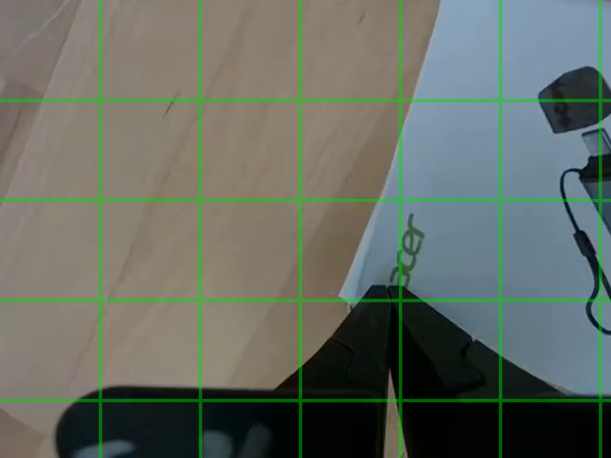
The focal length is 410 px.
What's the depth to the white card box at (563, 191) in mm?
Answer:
About 88 mm.
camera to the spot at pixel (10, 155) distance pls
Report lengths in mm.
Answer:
About 122 mm.
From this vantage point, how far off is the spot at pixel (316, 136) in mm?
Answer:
About 106 mm.
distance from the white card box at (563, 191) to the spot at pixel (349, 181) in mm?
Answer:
About 50 mm.
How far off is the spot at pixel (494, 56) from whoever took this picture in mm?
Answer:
About 92 mm.
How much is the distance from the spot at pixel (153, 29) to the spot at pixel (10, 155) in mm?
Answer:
About 55 mm.
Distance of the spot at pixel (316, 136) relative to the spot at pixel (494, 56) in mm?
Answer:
About 46 mm.
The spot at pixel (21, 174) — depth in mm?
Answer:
About 122 mm.
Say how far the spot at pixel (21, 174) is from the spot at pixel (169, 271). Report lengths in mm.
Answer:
About 51 mm.
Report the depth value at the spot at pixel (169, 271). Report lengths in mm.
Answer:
About 118 mm.
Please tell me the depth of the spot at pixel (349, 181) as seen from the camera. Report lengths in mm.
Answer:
About 105 mm.
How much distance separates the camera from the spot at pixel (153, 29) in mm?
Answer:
About 110 mm.
